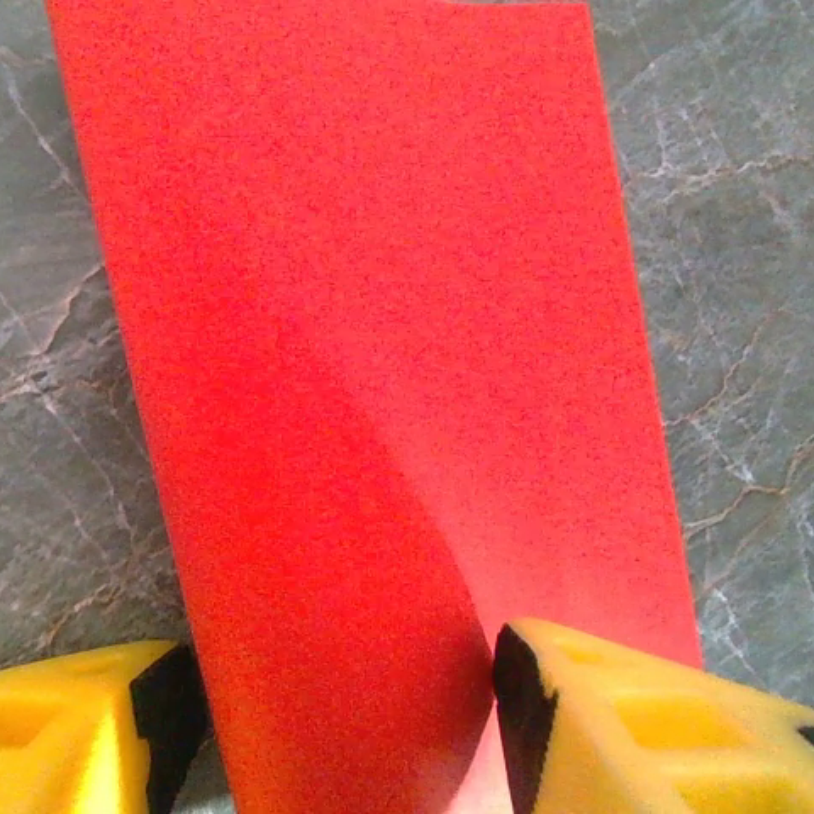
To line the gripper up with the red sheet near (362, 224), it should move 0.5 cm right and 5.4 cm up.
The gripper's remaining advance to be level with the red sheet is 2.8 cm.
